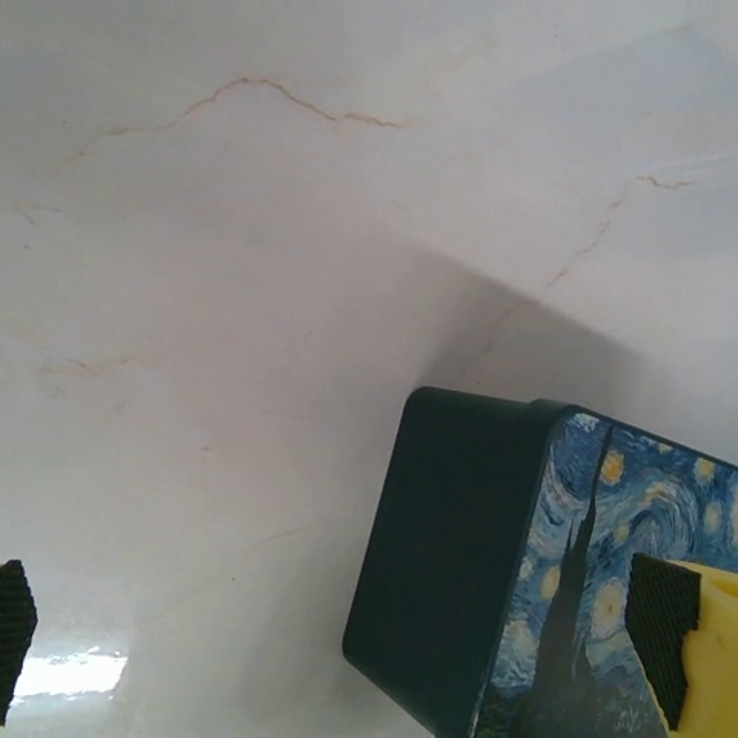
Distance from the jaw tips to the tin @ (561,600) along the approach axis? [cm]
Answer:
8.3
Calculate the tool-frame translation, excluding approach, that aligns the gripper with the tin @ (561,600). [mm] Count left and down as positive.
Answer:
-83, 94
